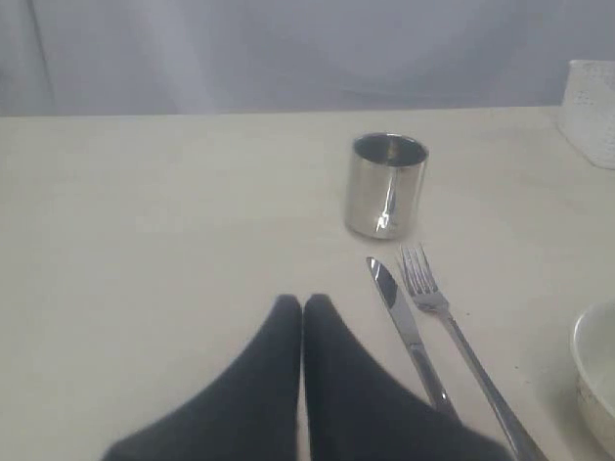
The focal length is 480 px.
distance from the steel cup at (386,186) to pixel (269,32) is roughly 17.6 inches
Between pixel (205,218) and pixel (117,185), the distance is 4.7 inches.
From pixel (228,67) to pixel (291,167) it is 12.0 inches.
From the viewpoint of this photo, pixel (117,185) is 20.3 inches away.
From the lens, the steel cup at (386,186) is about 16.2 inches away.
